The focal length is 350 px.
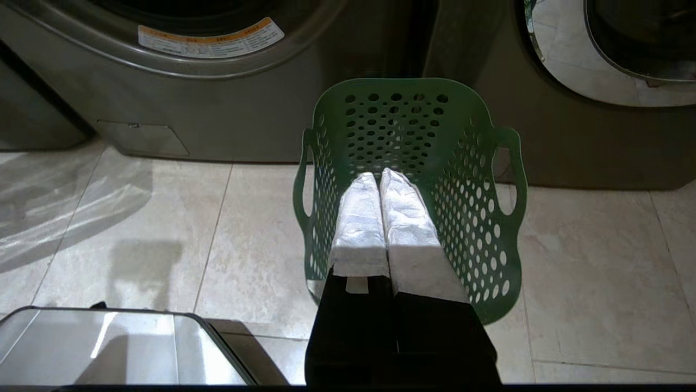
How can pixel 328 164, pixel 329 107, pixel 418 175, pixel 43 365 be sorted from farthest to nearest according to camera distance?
pixel 418 175
pixel 328 164
pixel 329 107
pixel 43 365

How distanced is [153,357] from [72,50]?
0.499 meters

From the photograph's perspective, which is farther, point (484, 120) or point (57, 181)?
point (57, 181)

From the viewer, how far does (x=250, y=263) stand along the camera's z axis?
741mm

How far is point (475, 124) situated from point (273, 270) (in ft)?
1.586

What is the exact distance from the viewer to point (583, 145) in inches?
26.20

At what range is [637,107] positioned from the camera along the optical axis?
0.564 meters

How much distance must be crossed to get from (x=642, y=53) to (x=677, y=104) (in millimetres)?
155

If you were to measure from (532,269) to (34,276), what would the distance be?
3.436 ft

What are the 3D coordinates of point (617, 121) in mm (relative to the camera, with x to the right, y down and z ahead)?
(461, -131, 597)

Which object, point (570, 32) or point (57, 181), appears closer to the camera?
point (570, 32)

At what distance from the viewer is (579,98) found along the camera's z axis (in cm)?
55.8

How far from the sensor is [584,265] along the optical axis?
0.743 metres

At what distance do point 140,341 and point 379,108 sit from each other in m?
0.497

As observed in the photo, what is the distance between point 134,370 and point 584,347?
76.5 cm

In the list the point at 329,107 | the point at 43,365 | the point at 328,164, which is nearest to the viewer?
the point at 43,365

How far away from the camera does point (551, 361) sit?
660 millimetres

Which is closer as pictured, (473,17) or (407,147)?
(473,17)

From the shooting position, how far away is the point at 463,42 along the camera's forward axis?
19.85 inches

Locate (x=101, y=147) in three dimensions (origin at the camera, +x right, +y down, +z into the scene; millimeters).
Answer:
(-620, -125, 866)

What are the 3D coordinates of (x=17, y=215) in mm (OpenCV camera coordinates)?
(-754, 42, 783)

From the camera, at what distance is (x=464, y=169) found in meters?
0.615

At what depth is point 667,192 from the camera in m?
0.818
